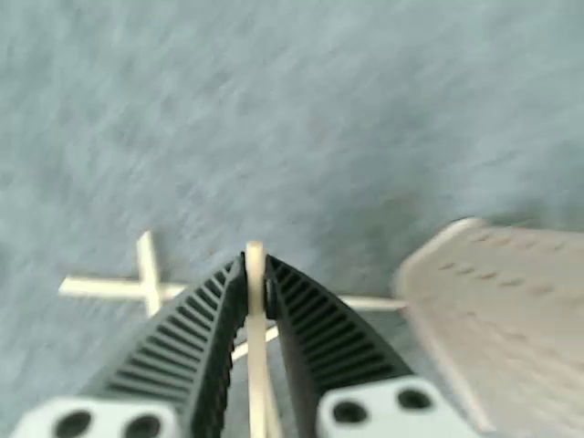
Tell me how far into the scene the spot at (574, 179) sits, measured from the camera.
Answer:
29.3 centimetres
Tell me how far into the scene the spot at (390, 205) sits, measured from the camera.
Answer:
25.8 centimetres
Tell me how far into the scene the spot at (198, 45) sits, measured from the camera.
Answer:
22.5 centimetres
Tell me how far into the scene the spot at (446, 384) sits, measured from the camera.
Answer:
27.2 centimetres
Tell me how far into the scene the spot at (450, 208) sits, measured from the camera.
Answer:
26.9 centimetres
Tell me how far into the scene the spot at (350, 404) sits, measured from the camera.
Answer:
7.4 centimetres
